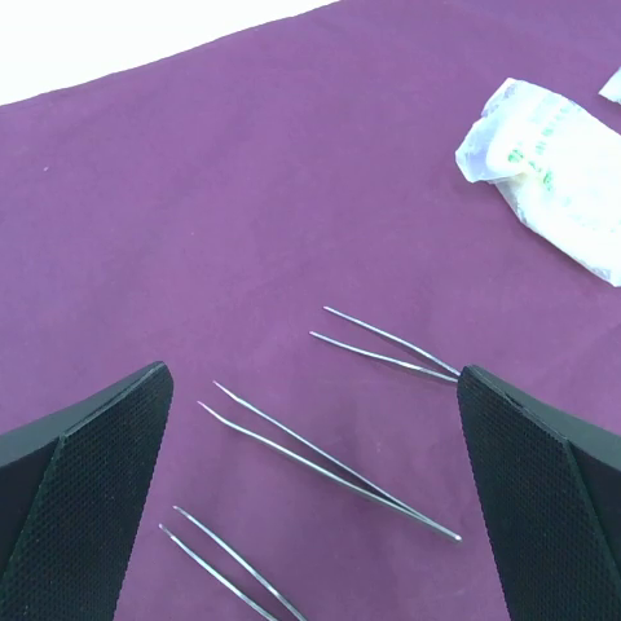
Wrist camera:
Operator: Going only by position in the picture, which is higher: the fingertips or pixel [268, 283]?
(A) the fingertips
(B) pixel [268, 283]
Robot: B
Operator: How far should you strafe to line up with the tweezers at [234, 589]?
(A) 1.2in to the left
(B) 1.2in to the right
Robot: A
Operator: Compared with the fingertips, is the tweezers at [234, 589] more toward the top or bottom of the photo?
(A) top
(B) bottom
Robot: B
